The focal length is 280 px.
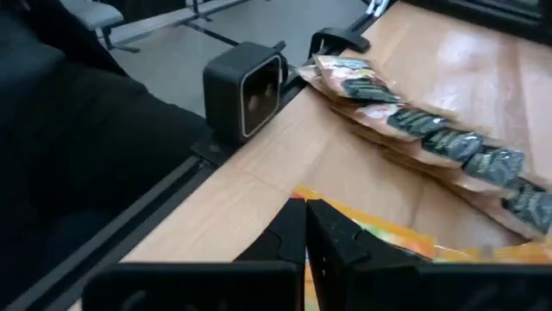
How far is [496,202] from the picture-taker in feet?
0.568

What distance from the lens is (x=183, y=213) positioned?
0.147 metres

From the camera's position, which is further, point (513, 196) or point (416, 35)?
point (416, 35)

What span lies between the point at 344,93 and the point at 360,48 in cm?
11.6

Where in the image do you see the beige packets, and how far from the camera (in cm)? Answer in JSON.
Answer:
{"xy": [431, 130], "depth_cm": 19.2}

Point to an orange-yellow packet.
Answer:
(379, 235)

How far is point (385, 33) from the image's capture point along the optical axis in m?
0.354

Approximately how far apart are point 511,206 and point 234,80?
0.601 feet

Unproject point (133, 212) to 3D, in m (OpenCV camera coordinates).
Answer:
(-0.074, 0.028, 0.144)

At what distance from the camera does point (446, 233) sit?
158 millimetres

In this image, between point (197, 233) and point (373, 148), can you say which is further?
point (373, 148)

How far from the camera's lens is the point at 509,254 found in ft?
0.491

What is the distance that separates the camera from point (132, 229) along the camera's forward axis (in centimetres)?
13.7

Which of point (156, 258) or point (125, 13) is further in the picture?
point (125, 13)

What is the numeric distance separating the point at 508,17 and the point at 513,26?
1.5 cm

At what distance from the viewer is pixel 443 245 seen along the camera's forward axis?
0.152 metres

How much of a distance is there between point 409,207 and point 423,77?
0.576 ft

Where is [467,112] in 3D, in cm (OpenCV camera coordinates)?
(16.7, -3.9, 24.8)

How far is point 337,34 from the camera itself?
1.023 ft
